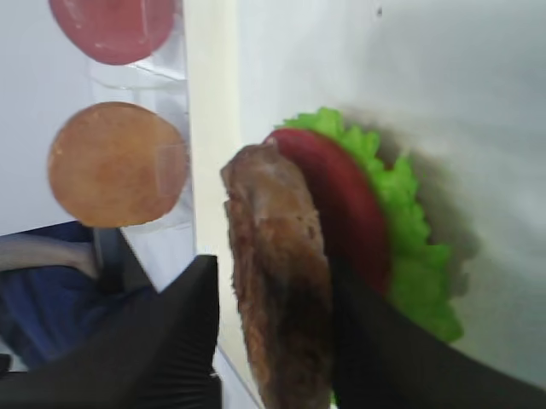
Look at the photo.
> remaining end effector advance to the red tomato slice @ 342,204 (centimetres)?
I'd say 1.2 centimetres.
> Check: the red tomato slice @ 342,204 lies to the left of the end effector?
no
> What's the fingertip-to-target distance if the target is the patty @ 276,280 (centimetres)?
1.8 centimetres in a straight line.
